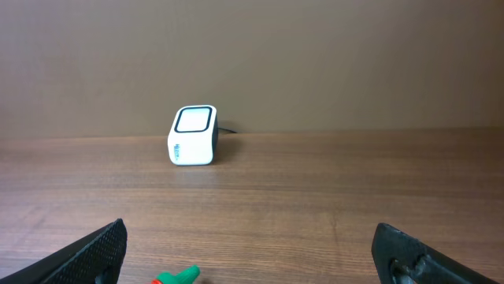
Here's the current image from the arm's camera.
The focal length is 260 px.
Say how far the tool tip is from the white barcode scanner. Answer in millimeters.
418 millimeters

